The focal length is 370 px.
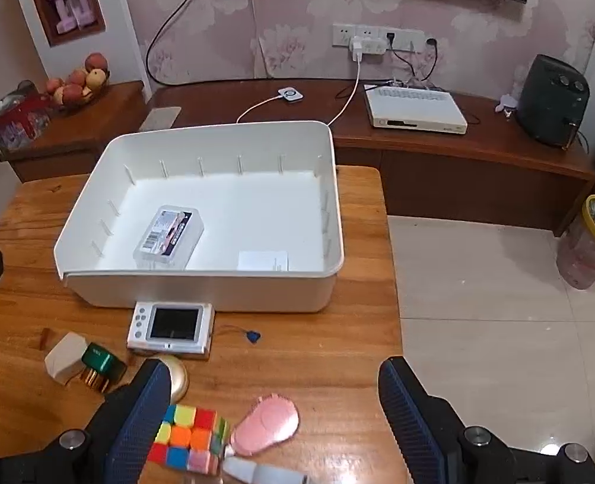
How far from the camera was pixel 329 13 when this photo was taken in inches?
42.52

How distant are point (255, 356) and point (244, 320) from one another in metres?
0.04

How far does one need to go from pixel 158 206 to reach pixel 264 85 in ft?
3.16

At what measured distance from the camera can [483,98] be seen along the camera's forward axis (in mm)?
1252

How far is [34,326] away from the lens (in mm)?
366

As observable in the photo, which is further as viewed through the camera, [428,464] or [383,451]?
[383,451]

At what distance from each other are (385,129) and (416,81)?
368 mm

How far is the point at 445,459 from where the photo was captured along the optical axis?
0.07m

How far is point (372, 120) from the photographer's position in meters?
1.07

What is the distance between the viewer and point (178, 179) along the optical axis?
516 millimetres

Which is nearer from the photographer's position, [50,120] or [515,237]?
[50,120]

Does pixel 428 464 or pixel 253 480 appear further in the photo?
pixel 253 480

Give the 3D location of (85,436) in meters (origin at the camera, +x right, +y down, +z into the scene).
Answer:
(-0.050, 0.045, 0.067)

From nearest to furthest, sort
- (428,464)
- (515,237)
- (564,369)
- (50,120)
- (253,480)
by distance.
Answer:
(428,464), (253,480), (564,369), (50,120), (515,237)

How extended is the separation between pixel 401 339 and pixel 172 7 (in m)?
1.30

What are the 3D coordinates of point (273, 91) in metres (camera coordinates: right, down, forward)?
(-0.080, -0.545, 1.244)

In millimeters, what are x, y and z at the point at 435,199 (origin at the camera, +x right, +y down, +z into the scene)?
(489, -155, 1230)

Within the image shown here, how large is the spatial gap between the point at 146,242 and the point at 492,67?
4.480ft

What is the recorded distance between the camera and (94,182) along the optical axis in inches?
16.19

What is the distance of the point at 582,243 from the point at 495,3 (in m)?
0.88

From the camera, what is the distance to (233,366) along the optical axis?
342 mm

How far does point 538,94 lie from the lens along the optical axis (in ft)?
3.27

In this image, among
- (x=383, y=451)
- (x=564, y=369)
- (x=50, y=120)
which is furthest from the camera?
(x=50, y=120)
